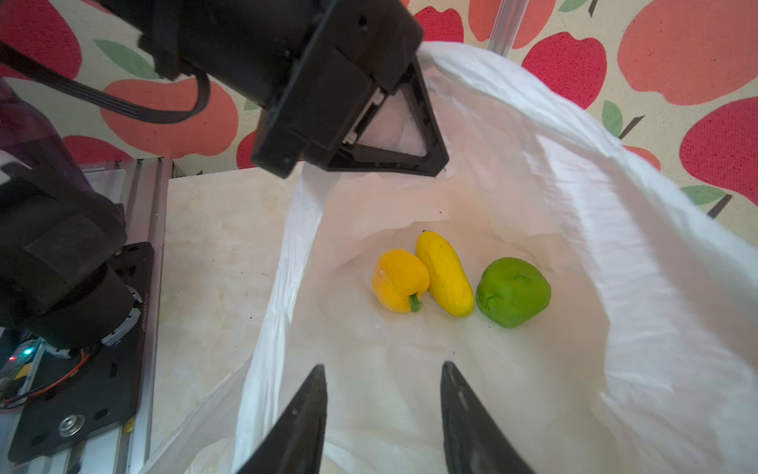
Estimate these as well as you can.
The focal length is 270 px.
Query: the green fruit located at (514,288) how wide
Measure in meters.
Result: I'd estimate 0.078m.
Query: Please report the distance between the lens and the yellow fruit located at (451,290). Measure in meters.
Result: Close to 0.317m.
